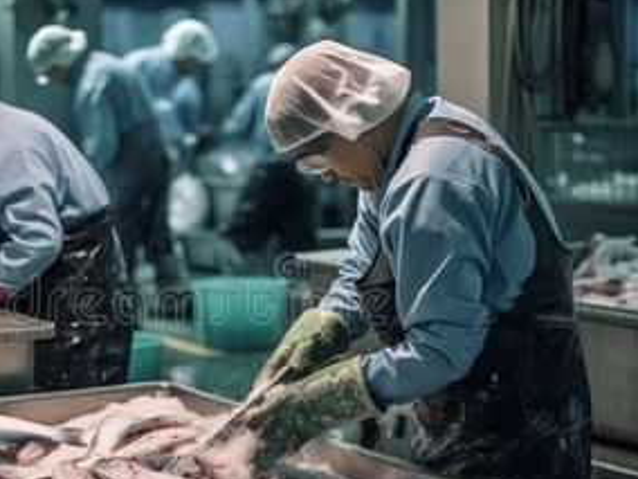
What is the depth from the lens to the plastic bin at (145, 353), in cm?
770.9
